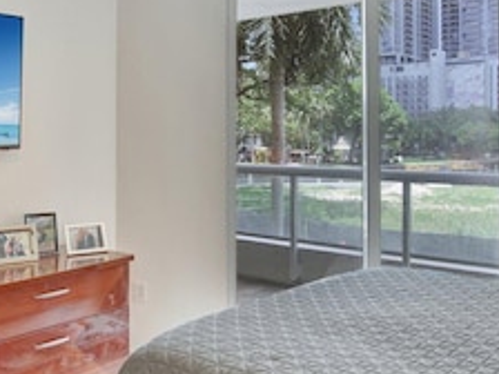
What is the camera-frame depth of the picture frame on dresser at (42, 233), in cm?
309.8
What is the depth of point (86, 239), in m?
3.08
